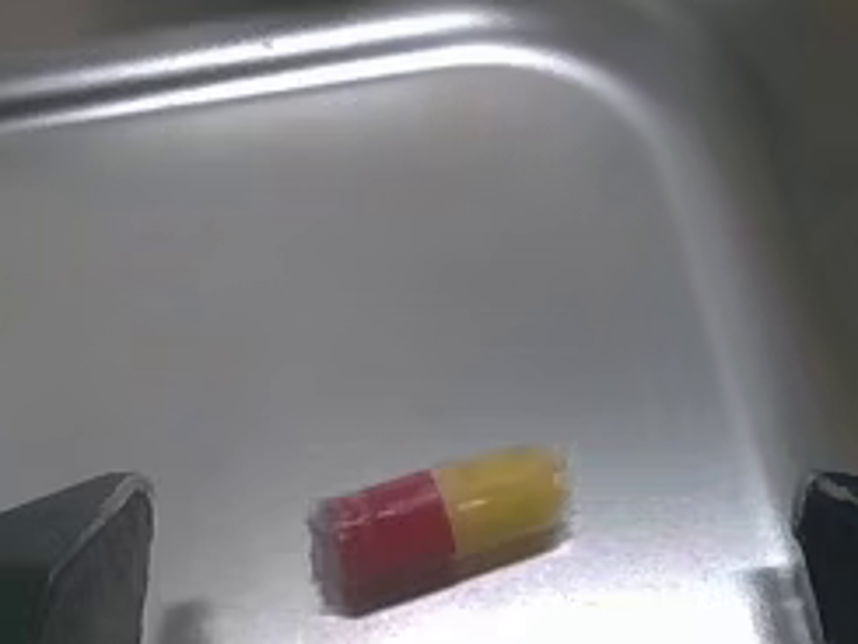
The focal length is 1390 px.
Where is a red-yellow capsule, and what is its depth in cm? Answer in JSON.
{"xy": [443, 523], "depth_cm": 11.4}
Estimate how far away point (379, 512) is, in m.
0.114
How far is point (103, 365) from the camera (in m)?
0.132
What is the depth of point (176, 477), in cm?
12.5
